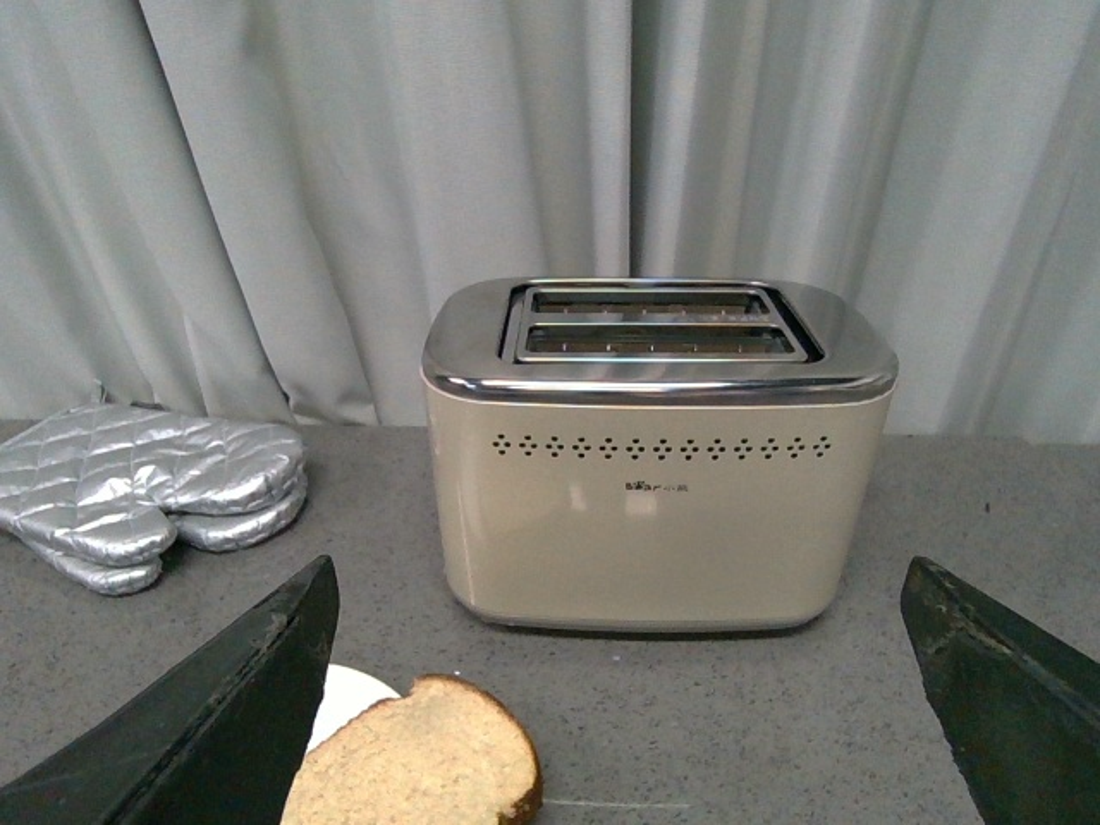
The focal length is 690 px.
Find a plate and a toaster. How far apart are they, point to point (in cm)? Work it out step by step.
Plate: pixel (353, 691), depth ≈ 36.7 cm
Toaster: pixel (655, 446), depth ≈ 33.7 cm
Difference in the image plane ≈ 20.7 cm
Depth difference = 36.7 - 33.7 = 3.0 cm
Distance = √(difference in the image plane² + depth difference²) = √(20.7² + 3.0²) = 20.9 cm
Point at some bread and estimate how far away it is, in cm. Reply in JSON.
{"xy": [440, 755], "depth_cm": 32.4}
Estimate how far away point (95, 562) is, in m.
0.454
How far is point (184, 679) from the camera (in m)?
0.072
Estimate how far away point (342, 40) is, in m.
0.502
